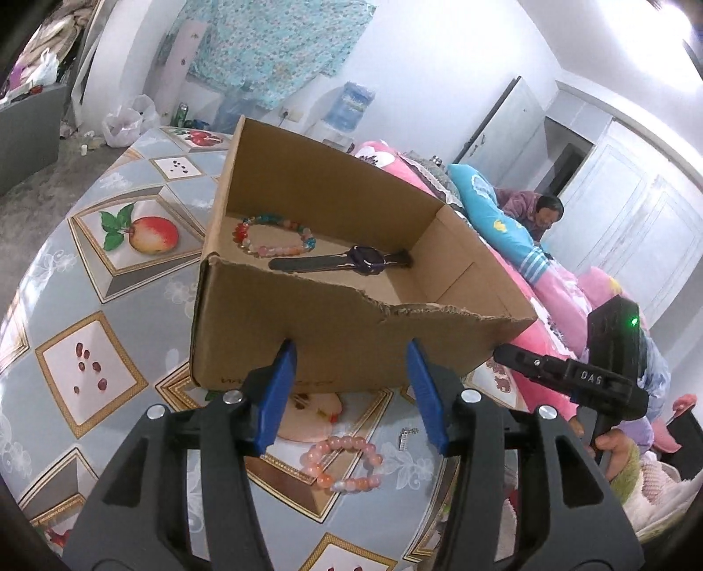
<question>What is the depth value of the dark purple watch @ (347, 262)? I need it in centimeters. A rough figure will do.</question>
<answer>32 centimeters</answer>
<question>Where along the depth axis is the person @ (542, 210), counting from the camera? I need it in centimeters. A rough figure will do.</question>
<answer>137 centimeters</answer>
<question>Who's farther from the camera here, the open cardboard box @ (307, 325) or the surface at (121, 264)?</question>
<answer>The surface at (121, 264)</answer>
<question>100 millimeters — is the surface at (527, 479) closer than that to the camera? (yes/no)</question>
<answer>Yes</answer>
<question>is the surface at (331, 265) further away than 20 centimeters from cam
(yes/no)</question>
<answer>Yes</answer>
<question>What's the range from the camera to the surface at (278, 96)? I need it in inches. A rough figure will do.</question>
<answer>62 inches</answer>
